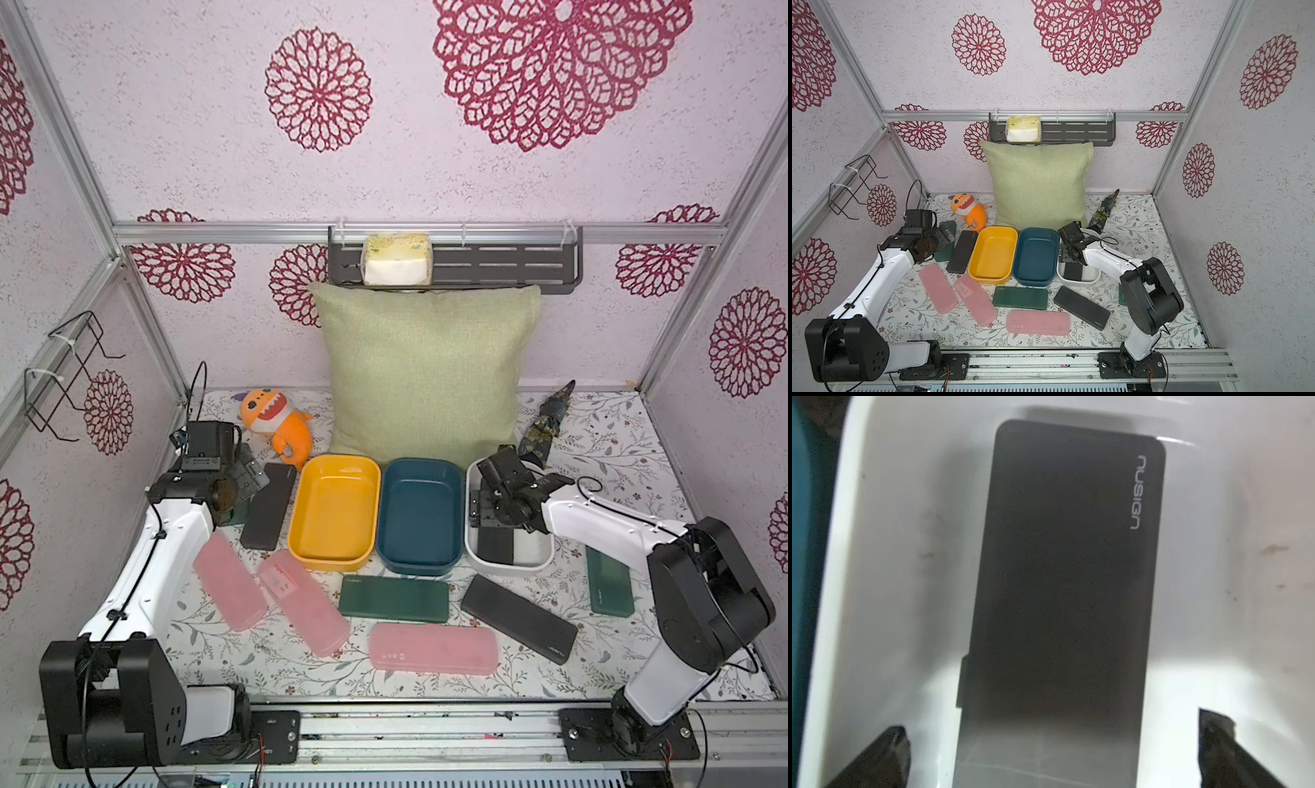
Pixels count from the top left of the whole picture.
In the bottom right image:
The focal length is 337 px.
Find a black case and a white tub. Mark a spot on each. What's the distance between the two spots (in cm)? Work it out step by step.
Black case: pixel (1066, 585), depth ~ 12.9 cm
White tub: pixel (1306, 512), depth ~ 12.7 cm
Offset in the image plane ~ 9.5 cm
Depth offset = 12.9 - 12.7 = 0.2 cm
Distance = sqrt(offset in the image plane**2 + depth offset**2) = sqrt(9.5**2 + 0.2**2) = 9.5 cm
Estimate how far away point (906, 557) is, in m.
0.119
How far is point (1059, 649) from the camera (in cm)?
12.8
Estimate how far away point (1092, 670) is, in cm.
12.8
